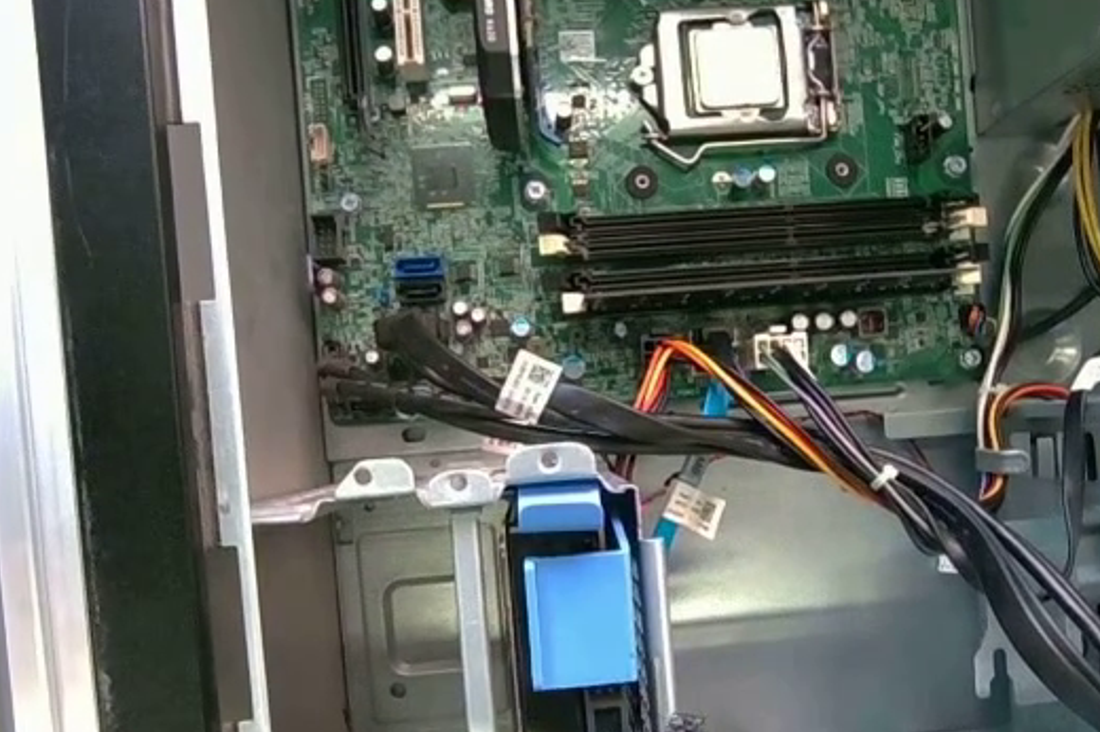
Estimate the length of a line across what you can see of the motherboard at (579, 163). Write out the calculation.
Real span ≈ 24.7 cm
Edges: (307, 163), (969, 163)
Apparent span = 969 - 307 = 662 px
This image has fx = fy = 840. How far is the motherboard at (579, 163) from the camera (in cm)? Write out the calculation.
Distance = focal length · real span / apparent span = 840 · 24.7 / 662 = 31.3 cm
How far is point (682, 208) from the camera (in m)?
0.31
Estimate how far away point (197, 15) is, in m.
0.15
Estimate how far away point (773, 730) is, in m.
0.33
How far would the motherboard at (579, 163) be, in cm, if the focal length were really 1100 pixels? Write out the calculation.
Distance = focal length · real span / apparent span = 1100 · 24.7 / 662 = 41.0 cm
